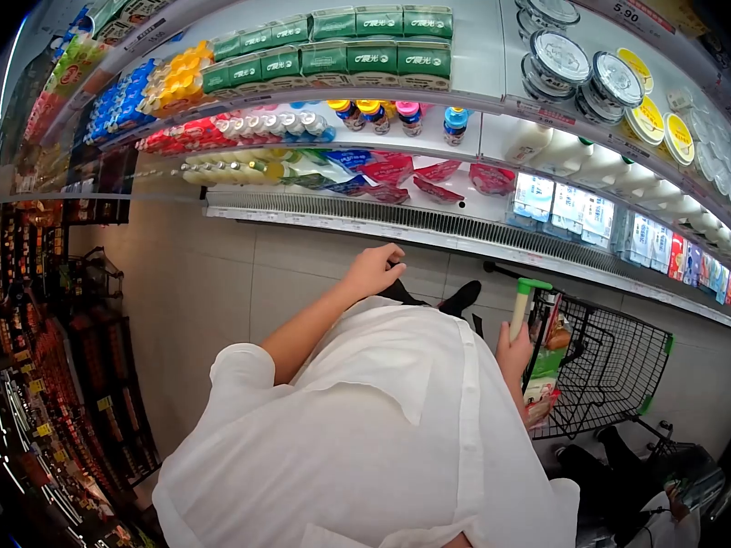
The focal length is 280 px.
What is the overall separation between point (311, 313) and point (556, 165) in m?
0.654

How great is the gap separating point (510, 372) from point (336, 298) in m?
0.397

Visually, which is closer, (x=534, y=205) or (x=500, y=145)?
(x=500, y=145)

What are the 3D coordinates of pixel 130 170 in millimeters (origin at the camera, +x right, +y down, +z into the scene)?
(-2439, -1114, 2028)

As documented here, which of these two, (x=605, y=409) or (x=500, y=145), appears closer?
(x=500, y=145)

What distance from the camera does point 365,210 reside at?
3.763 ft

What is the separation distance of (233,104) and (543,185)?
88.7 cm

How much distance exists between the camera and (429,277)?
5.246 ft

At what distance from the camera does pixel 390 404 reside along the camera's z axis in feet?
0.792

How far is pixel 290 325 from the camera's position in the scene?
0.478 meters

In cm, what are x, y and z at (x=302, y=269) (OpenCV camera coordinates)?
(-38.3, -2.6, 168.4)

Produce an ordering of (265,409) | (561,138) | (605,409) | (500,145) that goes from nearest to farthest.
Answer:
(265,409), (561,138), (500,145), (605,409)

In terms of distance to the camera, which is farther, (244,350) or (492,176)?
(492,176)

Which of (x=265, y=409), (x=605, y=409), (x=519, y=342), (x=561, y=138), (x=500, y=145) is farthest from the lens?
(x=605, y=409)

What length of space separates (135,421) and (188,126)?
448.0 cm

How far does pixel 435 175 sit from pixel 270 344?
0.771 m

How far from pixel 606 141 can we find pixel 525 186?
48.6 cm

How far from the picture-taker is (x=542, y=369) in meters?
0.755

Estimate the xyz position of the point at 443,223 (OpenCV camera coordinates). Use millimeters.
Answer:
(299, -197, 1048)

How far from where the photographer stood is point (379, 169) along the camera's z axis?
0.901 meters

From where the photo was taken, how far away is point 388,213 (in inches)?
43.22

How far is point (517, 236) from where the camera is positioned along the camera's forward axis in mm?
1010

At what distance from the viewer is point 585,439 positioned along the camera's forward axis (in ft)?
4.333
